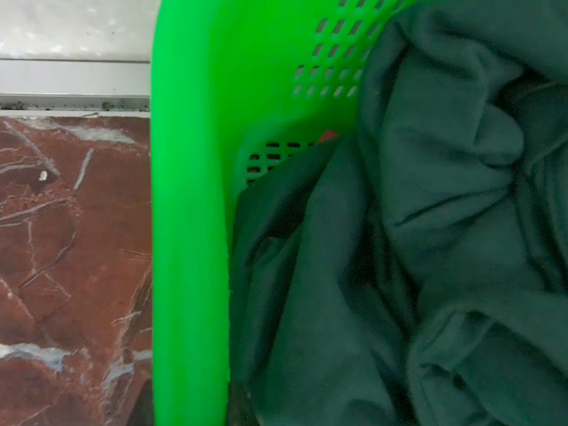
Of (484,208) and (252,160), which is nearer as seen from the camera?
(484,208)

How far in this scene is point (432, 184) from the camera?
146mm

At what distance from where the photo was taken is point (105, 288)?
0.503 feet

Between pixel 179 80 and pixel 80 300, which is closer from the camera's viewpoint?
pixel 179 80

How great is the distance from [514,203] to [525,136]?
0.022 meters

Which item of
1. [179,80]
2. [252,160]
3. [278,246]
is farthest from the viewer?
[252,160]

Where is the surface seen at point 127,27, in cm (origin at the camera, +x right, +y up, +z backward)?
(-8.3, 9.4, -16.9)

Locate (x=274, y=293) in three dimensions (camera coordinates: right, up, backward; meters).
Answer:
(-0.006, -0.030, -0.146)

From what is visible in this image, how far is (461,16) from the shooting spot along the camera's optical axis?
0.140 meters

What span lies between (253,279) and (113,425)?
0.090m

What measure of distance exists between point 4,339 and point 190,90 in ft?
0.464

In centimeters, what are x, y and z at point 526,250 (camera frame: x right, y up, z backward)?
(7.9, -1.1, -14.8)

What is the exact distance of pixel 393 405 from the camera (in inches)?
5.44

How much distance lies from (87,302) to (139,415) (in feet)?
0.319

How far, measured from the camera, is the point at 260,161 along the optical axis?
181mm

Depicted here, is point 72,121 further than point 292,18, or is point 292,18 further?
point 72,121

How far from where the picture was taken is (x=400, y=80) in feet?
0.478

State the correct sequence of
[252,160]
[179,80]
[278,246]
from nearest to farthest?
[179,80] < [278,246] < [252,160]

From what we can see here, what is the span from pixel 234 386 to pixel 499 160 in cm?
11.9

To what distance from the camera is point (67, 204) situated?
5.96 inches

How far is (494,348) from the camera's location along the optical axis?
5.51 inches

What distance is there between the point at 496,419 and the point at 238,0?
0.152 m

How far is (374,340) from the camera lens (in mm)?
142
